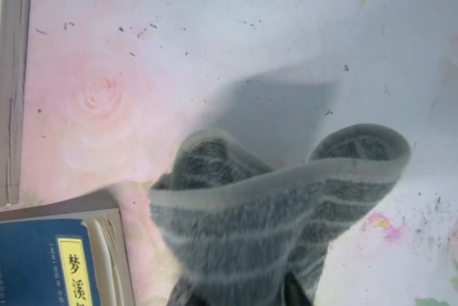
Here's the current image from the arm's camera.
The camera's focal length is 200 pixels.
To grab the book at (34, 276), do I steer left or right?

left

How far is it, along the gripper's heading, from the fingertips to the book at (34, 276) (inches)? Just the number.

1.7

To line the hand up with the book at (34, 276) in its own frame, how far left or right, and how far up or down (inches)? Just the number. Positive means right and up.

[-6.4, -2.3]

